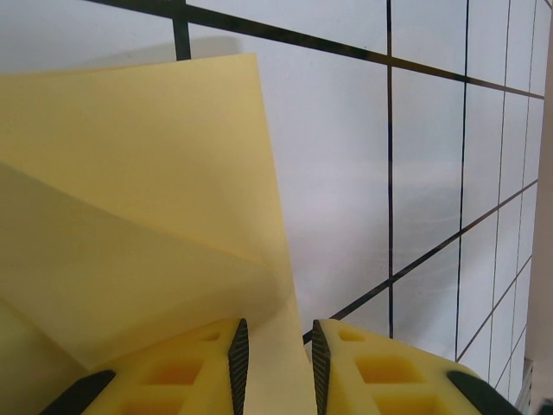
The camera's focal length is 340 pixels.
Prompt: Depth reading at the sheet at (138, 190)? No need to be exact. Use a full sentence.
Response: The estimated depth of the sheet at (138, 190) from the camera is 3 inches.

Prompt: Find the depth of pixel (326, 77). No need to be exact. Use a full sentence.
Response: In this image, the depth of pixel (326, 77) is roughly 5 inches.

Prompt: Could you estimate how far pixel (539, 373) is from the camera? No need to be exact. Use a full sentence.
Response: The distance between the lens and pixel (539, 373) is 21 inches.

Prompt: Which is further off, pixel (181, 249) or pixel (436, 300)? Use a full sentence.
Response: Out of pixel (181, 249) and pixel (436, 300), the one further from the camera is pixel (436, 300).

